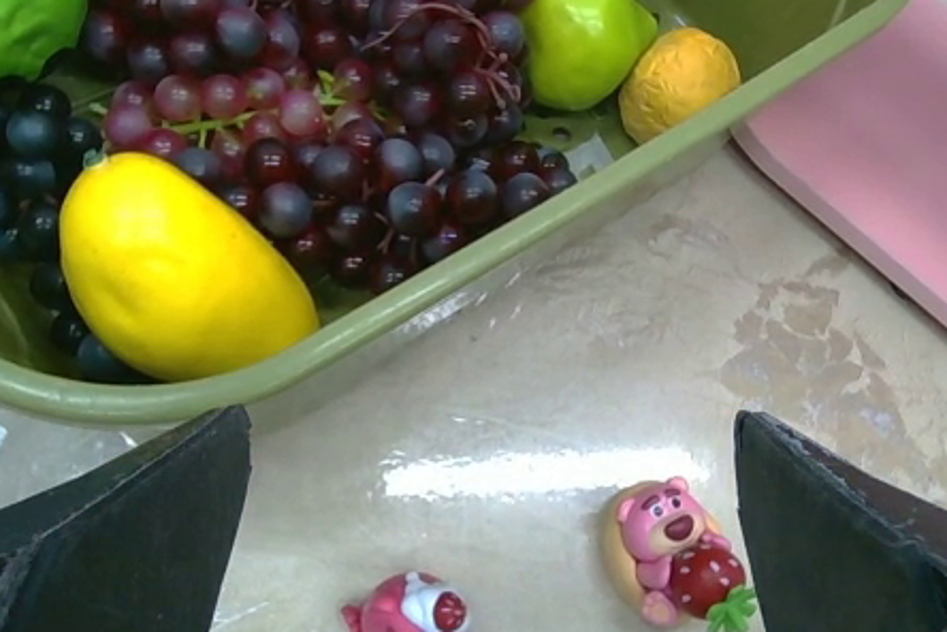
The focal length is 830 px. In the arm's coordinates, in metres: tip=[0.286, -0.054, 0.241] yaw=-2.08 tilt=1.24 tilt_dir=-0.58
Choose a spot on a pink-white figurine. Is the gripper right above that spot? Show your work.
Pink-white figurine: at (414, 618)
Where the gripper would land: (395, 543)
Error right in the image: about 0.004 m
Error up in the image: about -0.030 m
Image right, in the arm's axes = (cos(yaw), sin(yaw)) = (cos(-2.08), sin(-2.08)) = (-0.487, -0.873)
Image up, in the arm's axes = (-sin(yaw), cos(yaw)) = (0.873, -0.487)
Move = error right * image right + error up * image up = 0.004 * (-0.487, -0.873) + (-0.030) * (0.873, -0.487) = (-0.028, 0.011) m
Goal = tip + move = (0.286, -0.054) + (-0.028, 0.011) = (0.258, -0.043) m
Length of the move = sqrt((-0.028)^2 + 0.011^2) = 0.030 m
Lined up (within 0.02 m)? 0.030 >= 0.02, so no
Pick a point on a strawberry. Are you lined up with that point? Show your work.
Strawberry: at (707, 586)
Where the gripper would land: (395, 543)
Error right in the image: about 0.119 m
Error up in the image: about -0.018 m
Image right, in the arm's axes = (cos(yaw), sin(yaw)) = (cos(-2.08), sin(-2.08)) = (-0.487, -0.873)
Image up, in the arm's axes = (-sin(yaw), cos(yaw)) = (0.873, -0.487)
Move = error right * image right + error up * image up = 0.119 * (-0.487, -0.873) + (-0.018) * (0.873, -0.487) = (-0.074, -0.095) m
Goal = tip + move = (0.286, -0.054) + (-0.074, -0.095) = (0.212, -0.149) m
Length of the move = sqrt((-0.074)^2 + (-0.095)^2) = 0.120 m
Lined up (within 0.02 m)? 0.120 >= 0.02, so no
